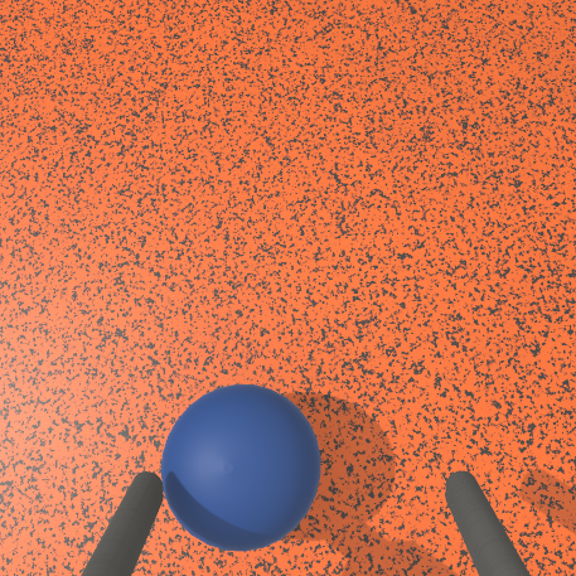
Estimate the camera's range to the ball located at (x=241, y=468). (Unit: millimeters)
Depth: 133 millimetres.
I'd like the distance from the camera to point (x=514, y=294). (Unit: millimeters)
Around 187 millimetres.
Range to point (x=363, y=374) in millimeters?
183 millimetres.
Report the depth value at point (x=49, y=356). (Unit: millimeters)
193 millimetres.
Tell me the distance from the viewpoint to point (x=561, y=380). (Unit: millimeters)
That's 178 millimetres.
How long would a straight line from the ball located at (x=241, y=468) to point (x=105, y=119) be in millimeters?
approx 156 millimetres
